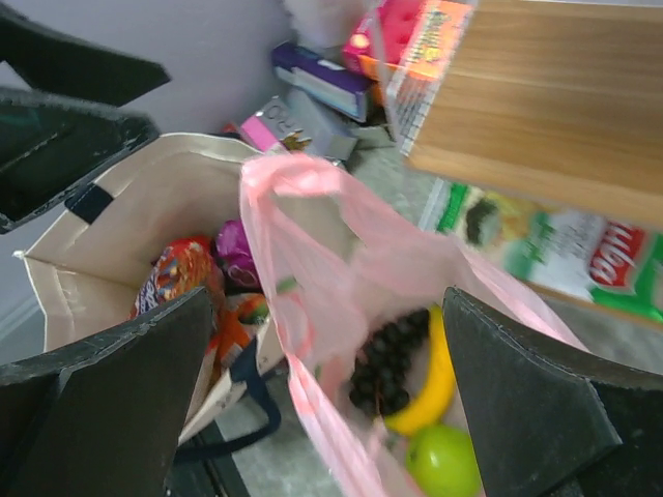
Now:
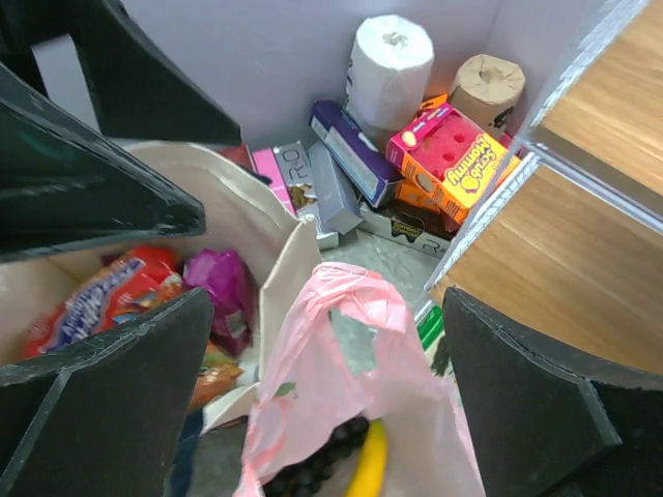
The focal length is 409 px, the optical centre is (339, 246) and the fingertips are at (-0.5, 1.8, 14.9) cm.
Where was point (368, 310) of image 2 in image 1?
[298, 183]
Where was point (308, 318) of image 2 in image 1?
[255, 210]
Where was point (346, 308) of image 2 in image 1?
[281, 189]
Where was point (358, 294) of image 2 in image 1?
[286, 174]
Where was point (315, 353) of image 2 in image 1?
[288, 241]
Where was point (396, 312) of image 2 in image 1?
[328, 177]
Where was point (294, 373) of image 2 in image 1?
[285, 266]
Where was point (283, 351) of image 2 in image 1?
[257, 247]
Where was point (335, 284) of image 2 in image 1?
[262, 172]
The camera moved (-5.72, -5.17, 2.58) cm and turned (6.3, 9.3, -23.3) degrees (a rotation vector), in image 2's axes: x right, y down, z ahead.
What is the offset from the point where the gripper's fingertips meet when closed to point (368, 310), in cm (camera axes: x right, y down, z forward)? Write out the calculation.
Same point in image 1: (298, 183)
Lens distortion: small
With the camera's turn undone = (298, 183) rotated by (-6.3, -9.3, 23.3) degrees = (252, 202)
Parallax in x = 252 − 368 = -116 px
Pixels from centre = 252 − 339 = -87 px
Depth = (focal length × move right − pixels from centre × move ahead) ÷ parallax = (409 × (-5.72) − (-87) × 2.58) ÷ (-116) = (-2339.48 − (-224.46)) ÷ (-116) = -2115.02 ÷ (-116) = 18.2 cm
Right of the camera = (x − centre x) × depth ÷ focal length = (368 − 339) × 18.2 ÷ 409 = 1.3 cm
Down from the camera = (y − centre y) × depth ÷ focal length = (310 − 246) × 18.2 ÷ 409 = 2.8 cm
Offset = (right, down, depth) − fingertips = (1.3, 2.8, 18.2) − (-0.5, 1.8, 14.9) = (1.8, 1.0, 3.3) cm
Is that point where the fingertips would close? no
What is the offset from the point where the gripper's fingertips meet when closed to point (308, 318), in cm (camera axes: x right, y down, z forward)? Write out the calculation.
Same point in image 1: (255, 210)
Lens distortion: small
With the camera's turn undone = (255, 210) rotated by (-6.3, -9.3, 23.3) degrees = (199, 208)
Parallax in y = 208 − 318 = -110 px
Pixels from centre = 208 − 246 = -38 px
Depth = (focal length × move down − pixels from centre × move ahead) ÷ parallax = (409 × (-5.17) − (-38) × 2.58) ÷ (-110) = (-2114.53 − (-98.04)) ÷ (-110) = -2016.49 ÷ (-110) = 18.3 cm
Right of the camera = (x − centre x) × depth ÷ focal length = (308 − 339) × 18.3 ÷ 409 = -1.4 cm
Down from the camera = (y − centre y) × depth ÷ focal length = (318 − 246) × 18.3 ÷ 409 = 3.2 cm
Offset = (right, down, depth) − fingertips = (-1.4, 3.2, 18.3) − (-0.5, 1.8, 14.9) = (-0.9, 1.4, 3.4) cm
Is that point where the fingertips would close? no
